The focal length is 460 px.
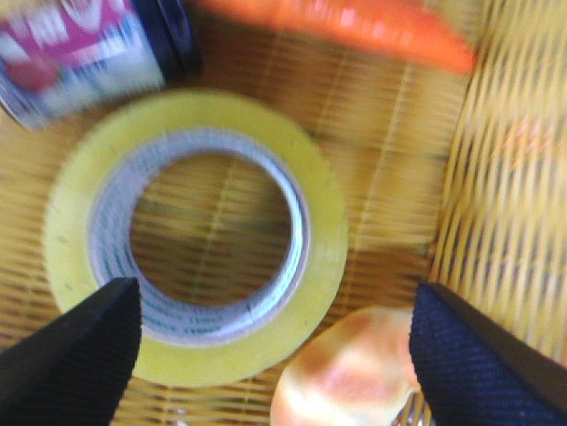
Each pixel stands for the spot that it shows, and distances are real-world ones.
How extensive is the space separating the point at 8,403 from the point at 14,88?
0.145 metres

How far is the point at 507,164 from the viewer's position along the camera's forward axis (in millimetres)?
215

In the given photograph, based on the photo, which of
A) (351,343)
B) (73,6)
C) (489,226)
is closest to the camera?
(73,6)

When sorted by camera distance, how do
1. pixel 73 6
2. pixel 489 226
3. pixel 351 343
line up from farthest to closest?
pixel 489 226 → pixel 351 343 → pixel 73 6

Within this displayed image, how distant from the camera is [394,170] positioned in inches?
9.15

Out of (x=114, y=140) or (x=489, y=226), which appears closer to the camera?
(x=114, y=140)

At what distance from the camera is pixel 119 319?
0.323 feet

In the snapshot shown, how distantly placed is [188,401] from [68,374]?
151 mm

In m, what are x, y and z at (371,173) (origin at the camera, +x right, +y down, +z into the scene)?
(0.045, -0.020, 0.231)

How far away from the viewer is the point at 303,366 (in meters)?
0.188

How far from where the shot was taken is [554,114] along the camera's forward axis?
0.205 meters

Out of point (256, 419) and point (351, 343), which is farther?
point (256, 419)

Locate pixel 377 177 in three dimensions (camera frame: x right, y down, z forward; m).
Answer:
(0.047, -0.018, 0.232)

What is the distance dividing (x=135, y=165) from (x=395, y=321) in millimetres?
121

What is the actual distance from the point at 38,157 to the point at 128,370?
14.6 cm

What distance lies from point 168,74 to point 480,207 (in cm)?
15.4

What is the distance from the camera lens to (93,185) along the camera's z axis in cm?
17.0

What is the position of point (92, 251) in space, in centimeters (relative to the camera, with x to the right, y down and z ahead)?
(-7.0, 1.4, 16.9)

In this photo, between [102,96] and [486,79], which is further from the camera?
[486,79]

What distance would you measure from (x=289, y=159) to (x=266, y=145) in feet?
0.034

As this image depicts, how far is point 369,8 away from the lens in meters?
0.195

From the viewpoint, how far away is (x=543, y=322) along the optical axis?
182mm

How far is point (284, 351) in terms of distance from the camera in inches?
6.88
